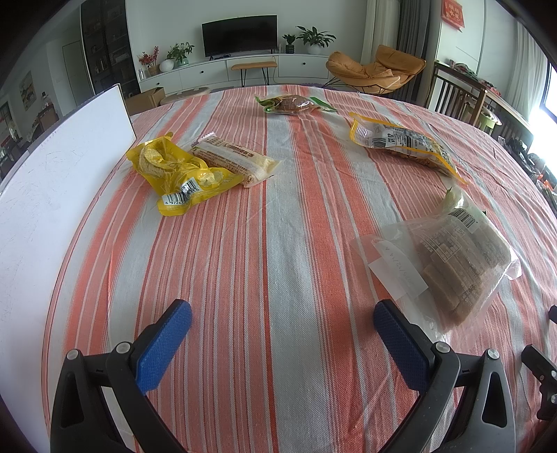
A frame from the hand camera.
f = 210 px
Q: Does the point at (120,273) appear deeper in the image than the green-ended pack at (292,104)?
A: no
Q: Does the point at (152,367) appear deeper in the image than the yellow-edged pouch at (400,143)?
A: no
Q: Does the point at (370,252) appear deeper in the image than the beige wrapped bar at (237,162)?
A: no
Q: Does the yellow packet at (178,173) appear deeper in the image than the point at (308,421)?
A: yes
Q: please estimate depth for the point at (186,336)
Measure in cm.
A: 10.0cm
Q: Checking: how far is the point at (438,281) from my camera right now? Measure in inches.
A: 4.3in
